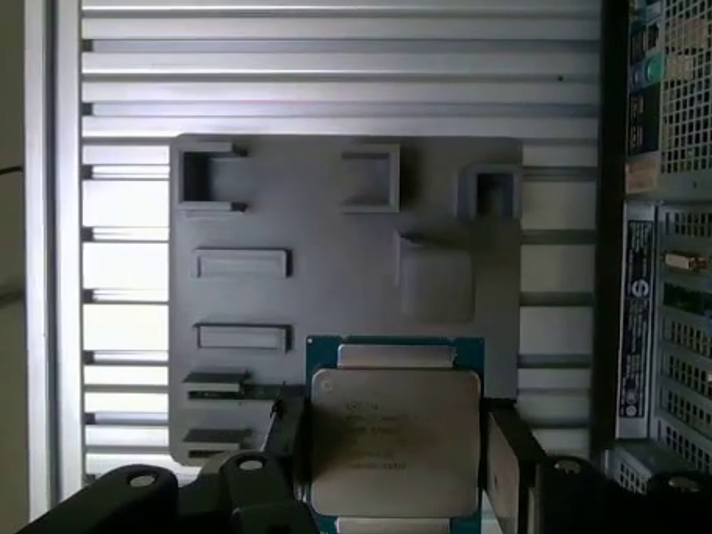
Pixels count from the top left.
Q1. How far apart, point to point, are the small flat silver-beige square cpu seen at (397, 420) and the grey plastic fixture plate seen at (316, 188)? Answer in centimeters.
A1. About 23.9 cm apart.

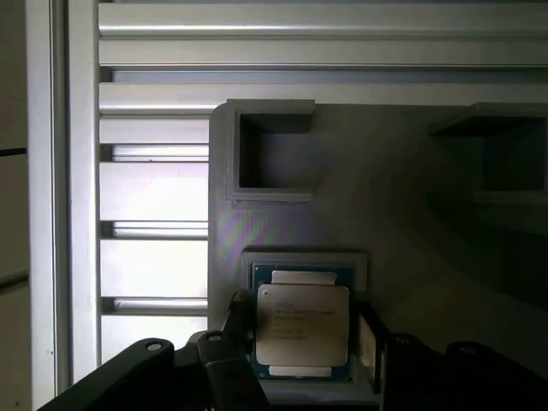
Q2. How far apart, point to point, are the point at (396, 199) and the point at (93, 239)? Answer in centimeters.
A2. About 15.4 cm apart.

